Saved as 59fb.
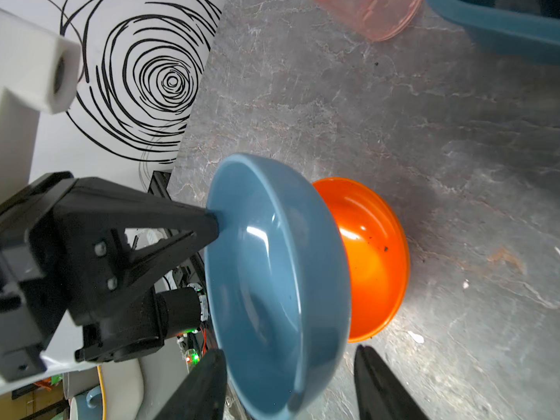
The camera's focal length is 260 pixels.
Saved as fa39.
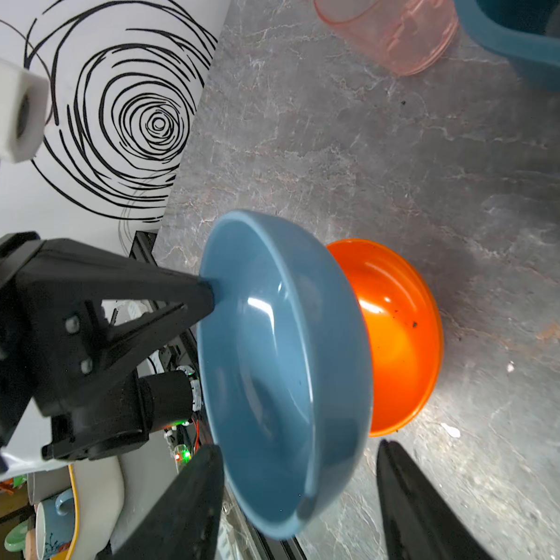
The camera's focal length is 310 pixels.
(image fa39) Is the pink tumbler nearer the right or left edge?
right
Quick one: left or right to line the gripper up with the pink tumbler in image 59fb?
right
